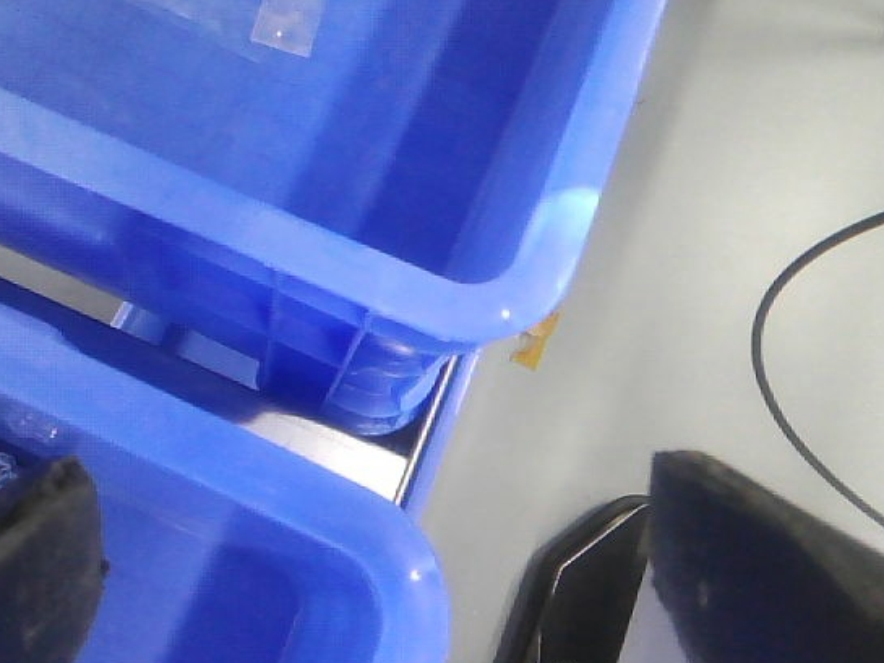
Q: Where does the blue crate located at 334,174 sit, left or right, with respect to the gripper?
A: left
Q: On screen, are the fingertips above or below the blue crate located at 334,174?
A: below
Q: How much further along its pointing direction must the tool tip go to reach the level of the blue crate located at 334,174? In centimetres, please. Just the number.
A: 28.1
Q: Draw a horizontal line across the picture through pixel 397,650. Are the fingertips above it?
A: yes
